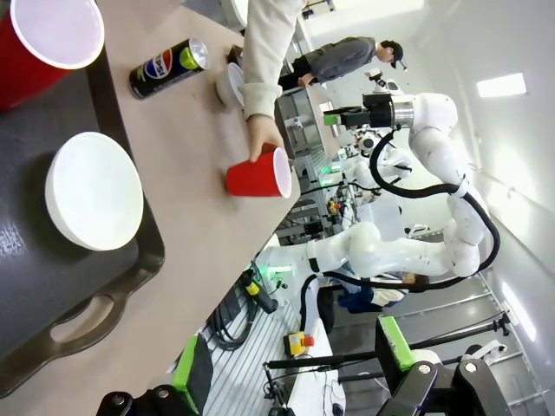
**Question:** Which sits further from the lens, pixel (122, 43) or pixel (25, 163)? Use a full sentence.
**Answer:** Of the two, pixel (25, 163) and pixel (122, 43), the farther is pixel (122, 43).

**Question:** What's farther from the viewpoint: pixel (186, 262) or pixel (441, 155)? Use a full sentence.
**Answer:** Between pixel (441, 155) and pixel (186, 262), the one that lies farther from the camera is pixel (441, 155).

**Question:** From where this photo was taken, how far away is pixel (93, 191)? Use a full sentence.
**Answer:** Pixel (93, 191) sits 29.0 centimetres from the camera.

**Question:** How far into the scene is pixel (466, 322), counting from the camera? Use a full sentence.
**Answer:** The depth of pixel (466, 322) is 375.7 centimetres.

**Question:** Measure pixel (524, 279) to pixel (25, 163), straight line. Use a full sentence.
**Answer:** From pixel (524, 279) to pixel (25, 163) it is 444.6 centimetres.

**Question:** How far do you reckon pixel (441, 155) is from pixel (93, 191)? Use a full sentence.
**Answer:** From pixel (441, 155) to pixel (93, 191) it is 65.0 centimetres.

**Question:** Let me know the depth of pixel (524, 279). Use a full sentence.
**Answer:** In camera coordinates, pixel (524, 279) has a depth of 296.2 centimetres.

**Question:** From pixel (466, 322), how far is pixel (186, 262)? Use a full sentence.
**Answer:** Pixel (466, 322) and pixel (186, 262) sit about 466.1 centimetres from each other.

